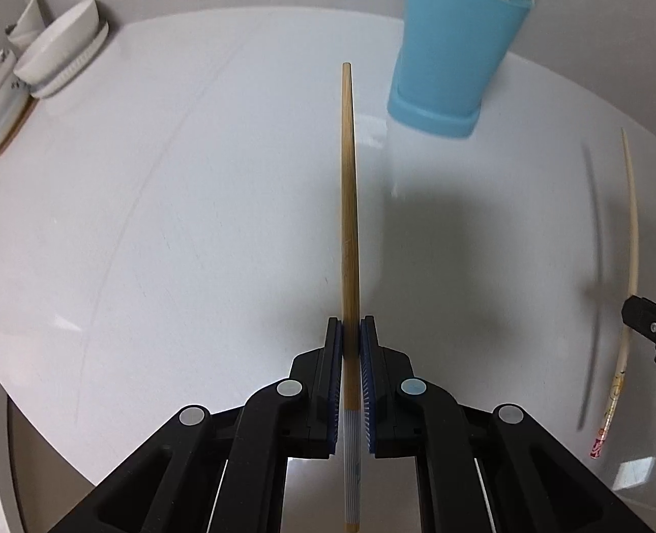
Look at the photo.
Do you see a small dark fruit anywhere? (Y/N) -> N.
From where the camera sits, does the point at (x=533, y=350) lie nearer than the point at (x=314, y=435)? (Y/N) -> N.
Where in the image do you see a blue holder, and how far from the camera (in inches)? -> (x=453, y=48), 5 inches
